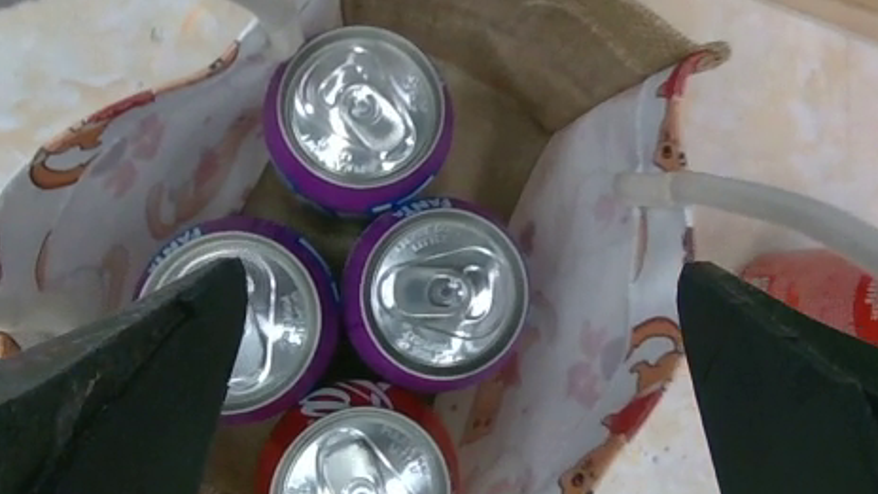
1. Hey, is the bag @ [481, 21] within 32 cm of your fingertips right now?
Yep
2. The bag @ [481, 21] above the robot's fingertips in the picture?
Yep
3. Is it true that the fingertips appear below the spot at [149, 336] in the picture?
Nope
